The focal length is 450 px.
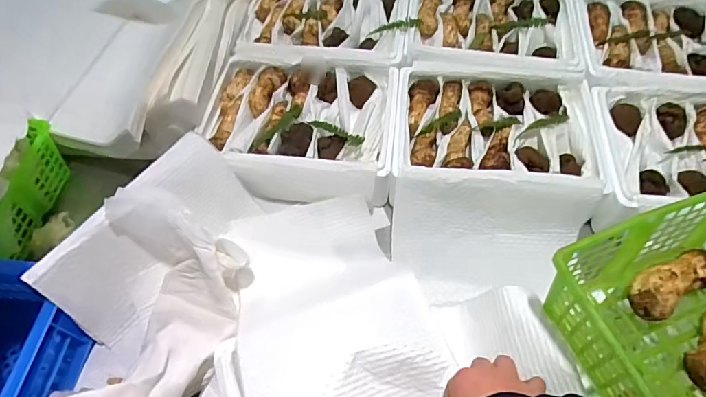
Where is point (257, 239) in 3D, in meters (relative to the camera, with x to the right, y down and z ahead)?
(-0.138, 0.059, 0.644)

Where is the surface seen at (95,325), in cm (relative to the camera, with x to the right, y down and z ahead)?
(-31.0, 15.3, 53.9)

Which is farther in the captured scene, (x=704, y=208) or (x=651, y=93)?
(x=651, y=93)

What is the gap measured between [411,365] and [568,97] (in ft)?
1.617

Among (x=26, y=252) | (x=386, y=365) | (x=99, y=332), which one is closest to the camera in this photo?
(x=386, y=365)

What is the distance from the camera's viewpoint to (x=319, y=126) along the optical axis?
662 millimetres

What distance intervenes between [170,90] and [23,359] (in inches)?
14.64

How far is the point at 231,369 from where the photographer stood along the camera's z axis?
17.32 inches

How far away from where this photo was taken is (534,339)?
0.455 m

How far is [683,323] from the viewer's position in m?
0.465

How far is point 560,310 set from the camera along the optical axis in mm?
441

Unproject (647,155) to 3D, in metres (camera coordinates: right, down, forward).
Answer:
(0.426, -0.062, 0.647)

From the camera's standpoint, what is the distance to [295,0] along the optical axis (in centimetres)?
84.0

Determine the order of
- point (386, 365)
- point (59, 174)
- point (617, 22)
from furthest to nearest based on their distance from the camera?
point (617, 22), point (59, 174), point (386, 365)

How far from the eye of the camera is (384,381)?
43.5 cm

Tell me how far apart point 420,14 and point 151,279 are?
2.064 ft

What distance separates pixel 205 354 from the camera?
48.6 centimetres

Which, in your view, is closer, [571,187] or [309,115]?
[571,187]

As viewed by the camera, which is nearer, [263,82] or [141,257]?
[141,257]

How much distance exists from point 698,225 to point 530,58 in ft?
1.284

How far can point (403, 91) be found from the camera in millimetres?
705

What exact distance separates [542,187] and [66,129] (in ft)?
2.372

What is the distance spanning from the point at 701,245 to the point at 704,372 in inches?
5.76
